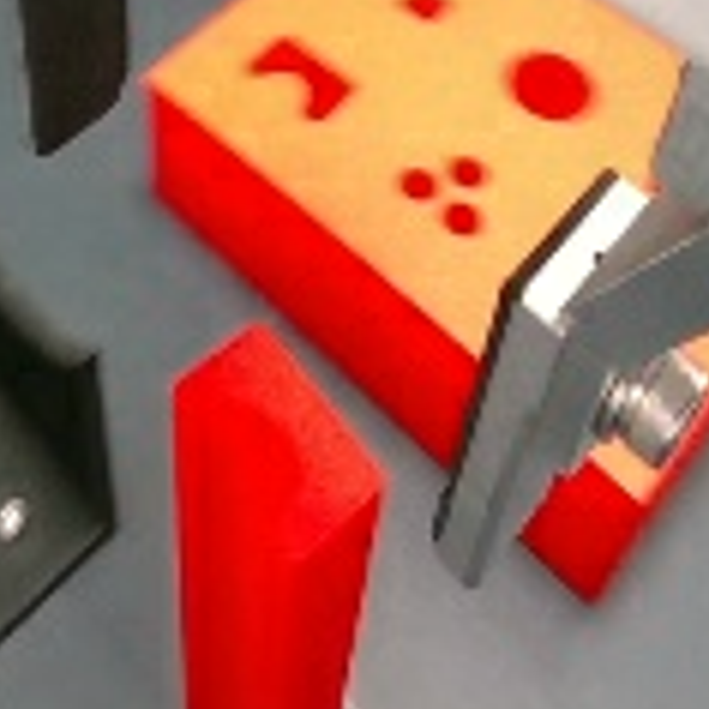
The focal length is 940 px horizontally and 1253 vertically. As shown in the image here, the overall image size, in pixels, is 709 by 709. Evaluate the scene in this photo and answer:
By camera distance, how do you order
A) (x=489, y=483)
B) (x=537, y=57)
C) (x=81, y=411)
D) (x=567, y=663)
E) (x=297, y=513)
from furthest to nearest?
(x=537, y=57), (x=567, y=663), (x=81, y=411), (x=297, y=513), (x=489, y=483)

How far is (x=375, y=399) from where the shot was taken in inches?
14.95

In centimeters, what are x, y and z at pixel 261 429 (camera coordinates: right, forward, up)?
(-1.8, 18.3, -1.1)

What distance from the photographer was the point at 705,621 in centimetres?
34.8

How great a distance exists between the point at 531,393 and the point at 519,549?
248mm

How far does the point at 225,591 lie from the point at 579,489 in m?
0.147

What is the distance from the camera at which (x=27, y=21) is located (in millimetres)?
129

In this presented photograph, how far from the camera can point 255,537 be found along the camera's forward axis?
0.663ft

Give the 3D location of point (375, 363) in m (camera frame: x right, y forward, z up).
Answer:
(0.007, 0.369, -0.003)

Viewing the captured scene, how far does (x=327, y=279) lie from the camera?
0.367m

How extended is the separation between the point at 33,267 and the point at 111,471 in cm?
11.3

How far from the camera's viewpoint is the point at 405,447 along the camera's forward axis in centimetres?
37.1

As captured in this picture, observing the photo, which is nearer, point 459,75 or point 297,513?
point 297,513

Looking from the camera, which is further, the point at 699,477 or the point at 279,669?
the point at 699,477

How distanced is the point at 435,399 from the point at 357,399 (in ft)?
0.124

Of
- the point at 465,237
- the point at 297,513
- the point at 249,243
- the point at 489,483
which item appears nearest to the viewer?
the point at 489,483

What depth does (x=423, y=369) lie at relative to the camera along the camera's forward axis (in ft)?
1.154

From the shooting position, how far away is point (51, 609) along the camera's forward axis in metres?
0.316

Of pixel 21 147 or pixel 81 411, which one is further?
pixel 21 147

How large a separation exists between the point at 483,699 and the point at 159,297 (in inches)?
7.09

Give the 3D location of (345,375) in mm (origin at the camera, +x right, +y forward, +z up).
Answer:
(-5, 386, -7)

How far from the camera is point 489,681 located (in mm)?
325

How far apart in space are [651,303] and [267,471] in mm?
98
